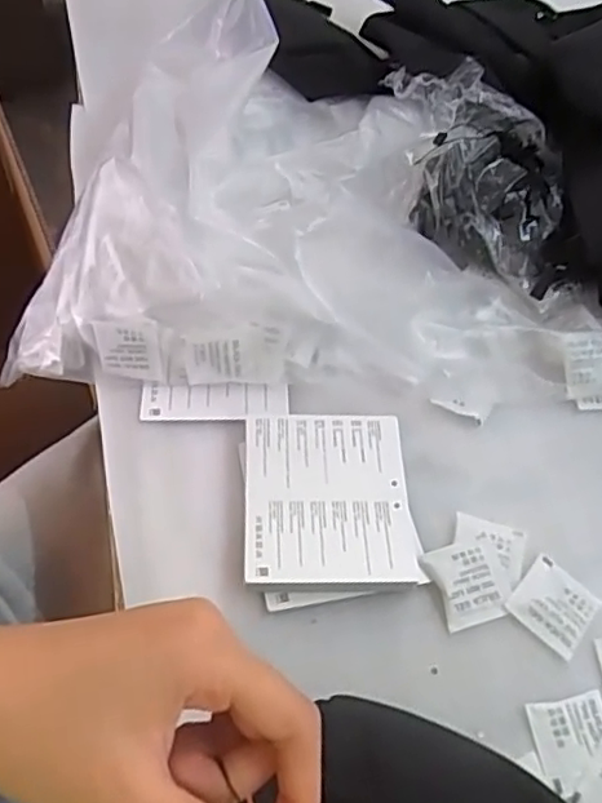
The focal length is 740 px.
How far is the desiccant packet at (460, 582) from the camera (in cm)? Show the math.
Opposite edges: (450, 544), (483, 624)
Actual size ≈ 4.6 cm
Size in the image = √((483 - 450)² + (624 - 544)²) = 87 px
Distance from the camera = focal length · actual size / size in the image = 740 · 4.6 / 87 = 39.1 cm
